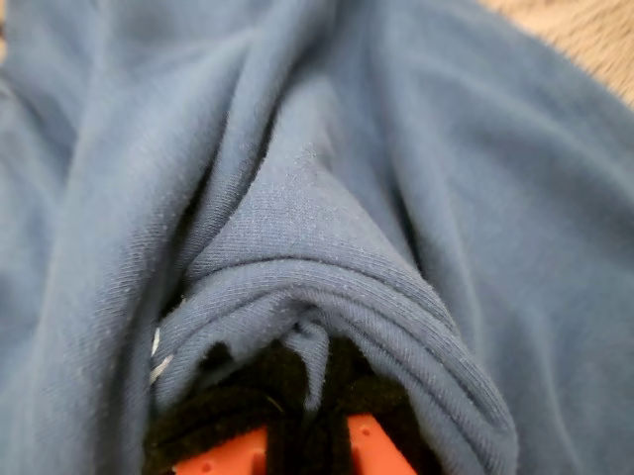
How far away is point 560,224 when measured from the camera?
10.8 cm

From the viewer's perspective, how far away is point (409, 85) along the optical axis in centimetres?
12.0

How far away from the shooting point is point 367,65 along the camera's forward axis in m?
0.128

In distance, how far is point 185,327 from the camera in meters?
0.097

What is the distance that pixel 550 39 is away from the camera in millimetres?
116

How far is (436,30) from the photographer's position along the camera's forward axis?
0.403 ft
